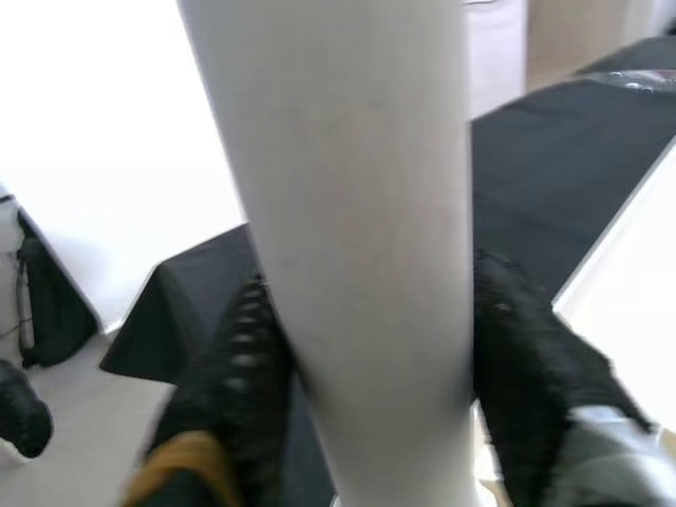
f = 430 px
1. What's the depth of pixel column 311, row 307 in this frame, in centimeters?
6.3 cm from the camera.
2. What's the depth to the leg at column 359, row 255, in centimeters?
Somewhere near 5.7 cm.
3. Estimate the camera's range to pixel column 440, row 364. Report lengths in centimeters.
6.9 cm.
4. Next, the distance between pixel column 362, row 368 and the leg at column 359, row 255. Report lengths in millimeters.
roughly 21 mm
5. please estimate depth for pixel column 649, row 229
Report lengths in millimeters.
That's 283 mm.
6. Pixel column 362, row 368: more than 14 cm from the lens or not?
No.
